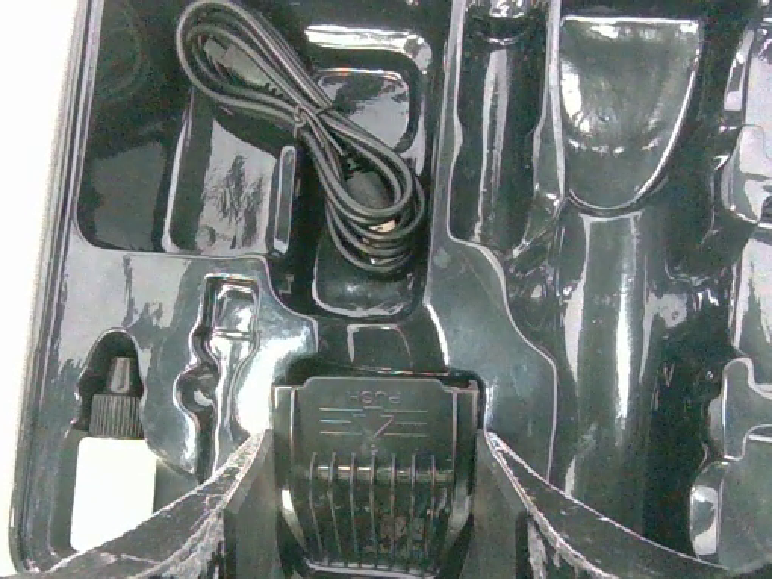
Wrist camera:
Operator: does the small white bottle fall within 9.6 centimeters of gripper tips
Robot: yep
